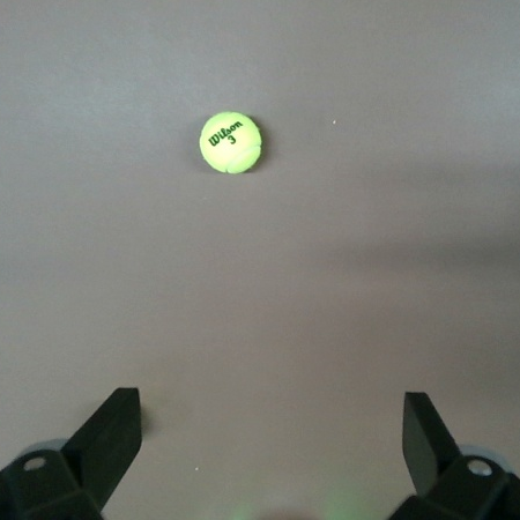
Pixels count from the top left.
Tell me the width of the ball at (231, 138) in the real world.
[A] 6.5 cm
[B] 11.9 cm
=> [A]
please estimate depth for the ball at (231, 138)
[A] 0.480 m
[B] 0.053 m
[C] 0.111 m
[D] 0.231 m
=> [A]
